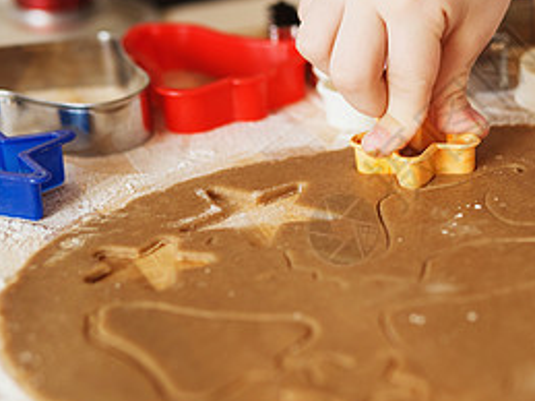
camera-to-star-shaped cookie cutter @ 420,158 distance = 538 mm.
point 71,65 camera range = 625 mm.
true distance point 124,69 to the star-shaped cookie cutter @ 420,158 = 148 mm.
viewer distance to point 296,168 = 559 mm.
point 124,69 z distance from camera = 617 mm.
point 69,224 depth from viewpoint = 530 mm.
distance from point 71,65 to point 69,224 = 115 mm.
